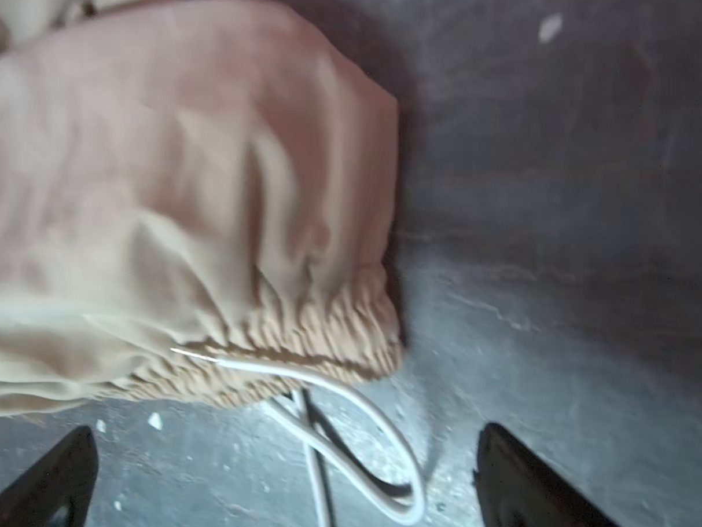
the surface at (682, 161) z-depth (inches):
5.1
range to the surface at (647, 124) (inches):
5.1
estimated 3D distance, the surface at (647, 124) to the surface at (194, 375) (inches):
6.5
